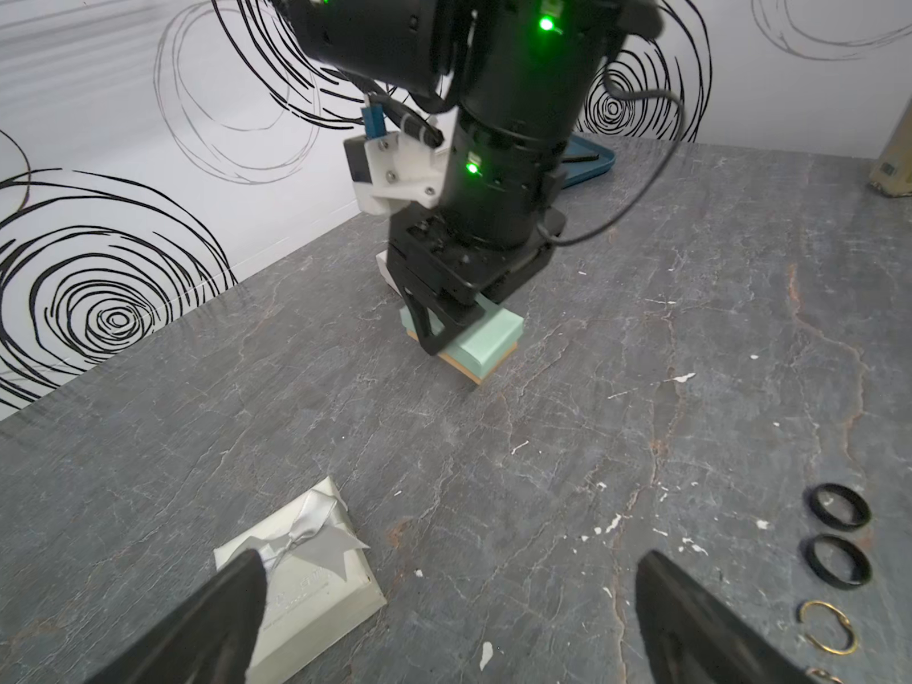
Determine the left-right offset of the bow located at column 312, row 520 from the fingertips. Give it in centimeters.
8.1 left
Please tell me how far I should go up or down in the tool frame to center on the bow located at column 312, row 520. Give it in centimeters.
9.7 down
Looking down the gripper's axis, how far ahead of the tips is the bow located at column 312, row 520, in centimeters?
9.3
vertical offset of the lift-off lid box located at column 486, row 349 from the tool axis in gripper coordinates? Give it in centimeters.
3.5 down
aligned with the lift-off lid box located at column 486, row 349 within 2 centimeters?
no
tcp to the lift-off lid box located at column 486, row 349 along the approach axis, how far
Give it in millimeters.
172
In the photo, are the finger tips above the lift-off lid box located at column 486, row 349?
no
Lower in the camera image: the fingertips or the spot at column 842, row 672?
the spot at column 842, row 672
